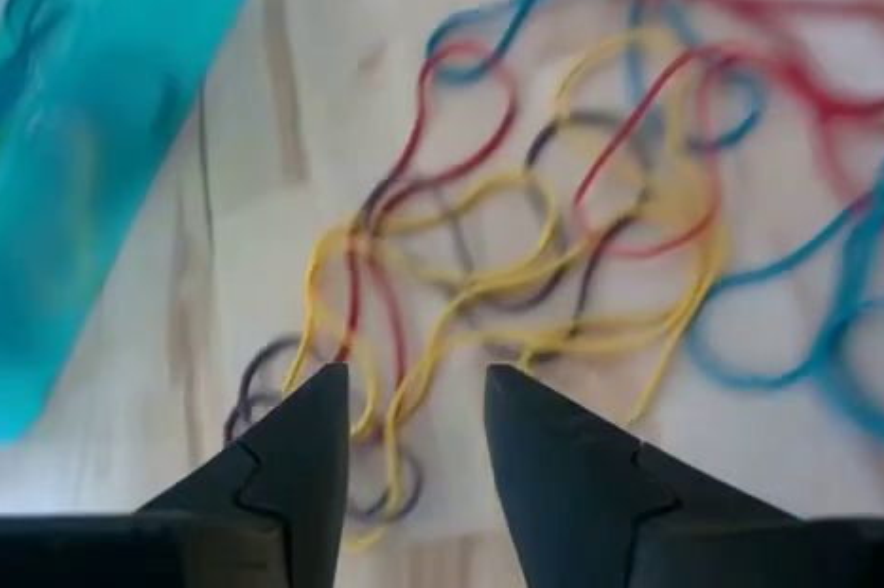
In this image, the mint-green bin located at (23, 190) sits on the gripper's left.
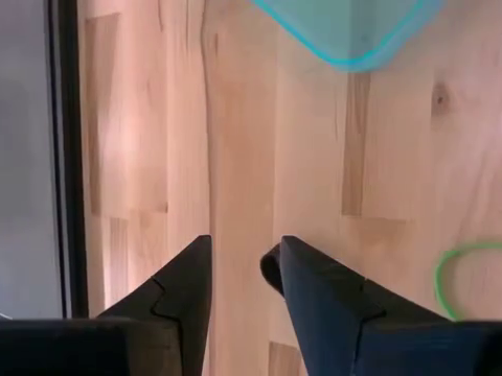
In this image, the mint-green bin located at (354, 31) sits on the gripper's right.
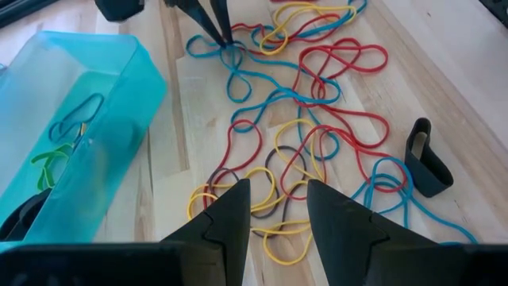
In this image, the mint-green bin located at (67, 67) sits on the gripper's left.
